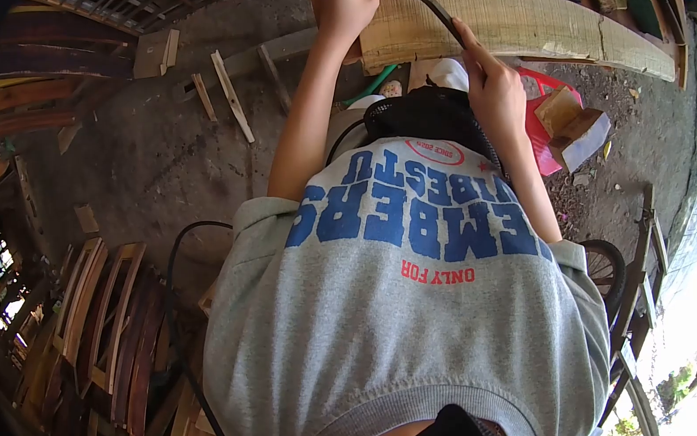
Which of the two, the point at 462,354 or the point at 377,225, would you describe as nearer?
the point at 462,354

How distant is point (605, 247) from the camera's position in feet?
3.130

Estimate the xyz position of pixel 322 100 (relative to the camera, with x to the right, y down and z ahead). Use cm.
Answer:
(-3.0, -13.2, 28.5)

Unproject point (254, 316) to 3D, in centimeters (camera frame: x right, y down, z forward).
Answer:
(-6.8, 7.0, 17.7)

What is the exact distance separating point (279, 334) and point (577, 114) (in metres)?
1.009

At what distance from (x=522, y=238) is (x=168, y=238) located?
1973 mm

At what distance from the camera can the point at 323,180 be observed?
24.8 centimetres

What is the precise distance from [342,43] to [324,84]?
0.164 ft

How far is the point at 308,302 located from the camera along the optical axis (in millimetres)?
166

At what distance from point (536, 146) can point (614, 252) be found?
87.2 cm

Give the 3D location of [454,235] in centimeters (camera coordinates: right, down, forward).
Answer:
(8.9, 1.4, 21.5)

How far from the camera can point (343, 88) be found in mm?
1123

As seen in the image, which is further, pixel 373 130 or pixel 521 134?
pixel 373 130

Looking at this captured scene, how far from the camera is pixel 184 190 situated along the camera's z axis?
4.623 ft

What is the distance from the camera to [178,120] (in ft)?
4.002

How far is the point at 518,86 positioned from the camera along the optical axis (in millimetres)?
226

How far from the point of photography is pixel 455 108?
30.0 centimetres

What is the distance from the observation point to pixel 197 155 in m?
1.311

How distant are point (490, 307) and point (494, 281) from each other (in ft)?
0.065

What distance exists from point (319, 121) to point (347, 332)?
233 millimetres

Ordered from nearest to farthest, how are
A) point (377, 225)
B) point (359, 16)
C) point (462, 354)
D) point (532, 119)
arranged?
point (462, 354)
point (377, 225)
point (359, 16)
point (532, 119)

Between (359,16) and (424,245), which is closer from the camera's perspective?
(424,245)

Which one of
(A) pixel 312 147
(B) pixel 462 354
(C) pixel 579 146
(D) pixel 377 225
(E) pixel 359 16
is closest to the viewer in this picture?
(B) pixel 462 354
